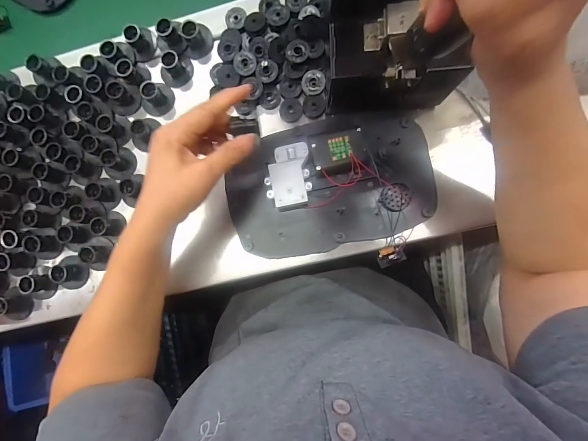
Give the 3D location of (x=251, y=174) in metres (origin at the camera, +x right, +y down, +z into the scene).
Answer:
(-0.052, -0.054, 0.371)

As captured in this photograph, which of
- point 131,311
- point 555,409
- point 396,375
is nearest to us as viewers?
point 555,409

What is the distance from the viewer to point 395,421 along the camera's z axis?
0.221m

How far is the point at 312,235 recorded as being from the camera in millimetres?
359

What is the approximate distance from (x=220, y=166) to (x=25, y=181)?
29.9cm

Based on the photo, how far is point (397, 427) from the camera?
0.715 feet

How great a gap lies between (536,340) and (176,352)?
61.0cm

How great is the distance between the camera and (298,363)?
0.268 m

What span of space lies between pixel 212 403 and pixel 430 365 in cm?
17.5

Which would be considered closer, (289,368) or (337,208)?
(289,368)

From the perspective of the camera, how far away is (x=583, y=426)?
18.1 centimetres

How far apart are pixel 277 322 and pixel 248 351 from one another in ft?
0.382

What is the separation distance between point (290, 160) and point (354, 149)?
0.234 feet

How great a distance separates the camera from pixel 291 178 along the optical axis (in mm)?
343

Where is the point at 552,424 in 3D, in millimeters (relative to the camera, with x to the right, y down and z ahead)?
(154, 123, 190)

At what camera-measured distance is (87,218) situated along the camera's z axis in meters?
0.355

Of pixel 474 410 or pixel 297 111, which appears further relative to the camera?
pixel 297 111

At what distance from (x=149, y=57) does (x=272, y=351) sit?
0.387 m

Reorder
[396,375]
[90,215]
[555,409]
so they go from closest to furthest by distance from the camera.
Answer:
[555,409], [396,375], [90,215]

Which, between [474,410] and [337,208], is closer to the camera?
[474,410]

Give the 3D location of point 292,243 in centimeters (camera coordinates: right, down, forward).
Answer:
(-0.3, 2.7, 36.0)

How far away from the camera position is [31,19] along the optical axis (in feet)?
1.389

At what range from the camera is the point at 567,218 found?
25.6 cm
